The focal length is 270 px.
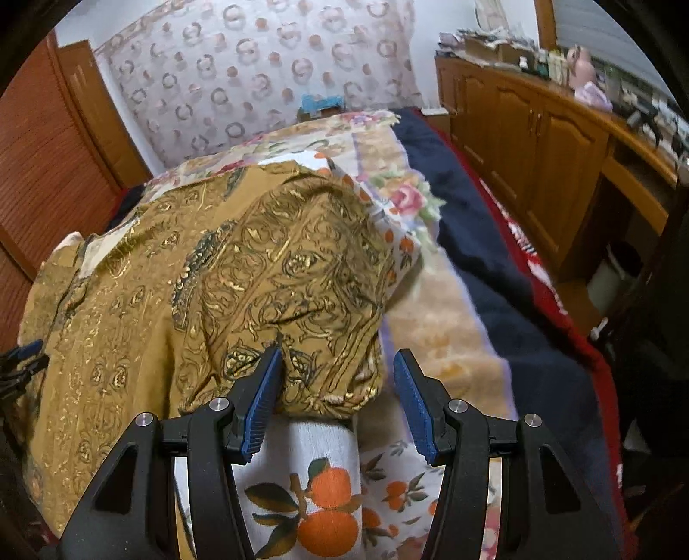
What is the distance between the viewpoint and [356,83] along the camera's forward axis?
4.874 feet

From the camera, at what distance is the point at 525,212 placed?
104.8 centimetres

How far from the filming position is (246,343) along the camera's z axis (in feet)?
0.417

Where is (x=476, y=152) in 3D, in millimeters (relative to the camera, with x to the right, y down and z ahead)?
(899, -852, 1381)

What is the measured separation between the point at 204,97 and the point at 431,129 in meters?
1.679

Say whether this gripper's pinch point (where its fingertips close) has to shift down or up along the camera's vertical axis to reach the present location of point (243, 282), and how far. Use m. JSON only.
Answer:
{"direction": "up", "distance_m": 0.038}

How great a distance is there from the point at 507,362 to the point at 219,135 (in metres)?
2.239

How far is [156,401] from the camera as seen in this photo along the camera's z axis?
0.120m

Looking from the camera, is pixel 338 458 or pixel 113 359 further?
pixel 113 359

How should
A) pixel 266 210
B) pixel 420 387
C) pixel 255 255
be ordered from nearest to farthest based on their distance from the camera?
pixel 420 387 → pixel 255 255 → pixel 266 210

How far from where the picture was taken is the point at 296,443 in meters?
0.103

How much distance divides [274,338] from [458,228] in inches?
19.83

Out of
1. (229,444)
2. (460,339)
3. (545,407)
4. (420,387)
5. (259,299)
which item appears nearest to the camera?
(229,444)

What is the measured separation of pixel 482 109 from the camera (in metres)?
1.080

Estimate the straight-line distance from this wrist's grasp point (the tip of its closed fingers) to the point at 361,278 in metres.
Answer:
0.059

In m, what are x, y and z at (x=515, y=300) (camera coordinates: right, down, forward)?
(0.304, 0.026, 0.379)

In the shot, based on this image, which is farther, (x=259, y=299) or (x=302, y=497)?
(x=259, y=299)

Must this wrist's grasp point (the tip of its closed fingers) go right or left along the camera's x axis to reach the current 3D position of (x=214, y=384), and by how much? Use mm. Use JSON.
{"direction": "left", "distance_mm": 63}

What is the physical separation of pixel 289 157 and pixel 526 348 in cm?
42.6

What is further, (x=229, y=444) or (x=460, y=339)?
(x=460, y=339)

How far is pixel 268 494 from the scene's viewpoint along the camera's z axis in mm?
89

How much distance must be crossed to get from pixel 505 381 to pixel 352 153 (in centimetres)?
83.4

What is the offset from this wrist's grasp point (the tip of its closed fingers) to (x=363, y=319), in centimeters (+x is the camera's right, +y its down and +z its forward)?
(1.3, -1.8, 1.2)

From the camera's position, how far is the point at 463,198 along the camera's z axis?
572 millimetres

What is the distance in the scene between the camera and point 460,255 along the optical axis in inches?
18.58

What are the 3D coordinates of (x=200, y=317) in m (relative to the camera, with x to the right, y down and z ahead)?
(-0.079, 0.019, 0.139)

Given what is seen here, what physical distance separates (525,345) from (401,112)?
1188mm
